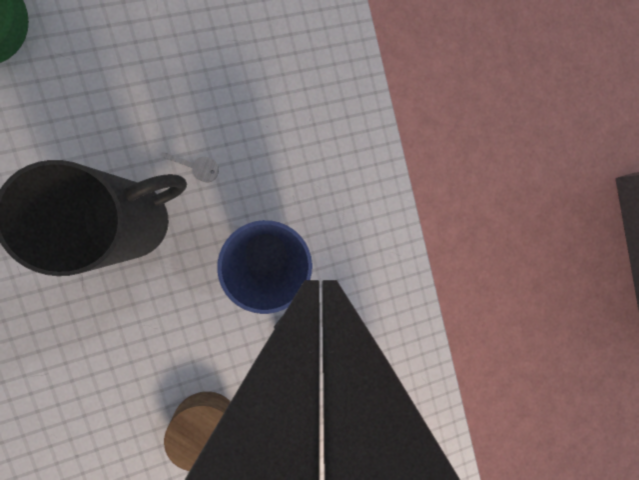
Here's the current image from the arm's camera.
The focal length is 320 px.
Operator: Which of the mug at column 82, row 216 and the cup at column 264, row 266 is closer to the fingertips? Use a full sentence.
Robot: Checking the cup at column 264, row 266 against the mug at column 82, row 216, the one nearer my gripper is the cup.
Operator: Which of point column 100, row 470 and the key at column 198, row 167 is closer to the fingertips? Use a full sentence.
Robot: Checking the key at column 198, row 167 against point column 100, row 470, the one nearer my gripper is the key at column 198, row 167.
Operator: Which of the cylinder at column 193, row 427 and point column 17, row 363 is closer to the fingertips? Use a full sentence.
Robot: Checking point column 17, row 363 against the cylinder at column 193, row 427, the one nearer my gripper is the cylinder at column 193, row 427.
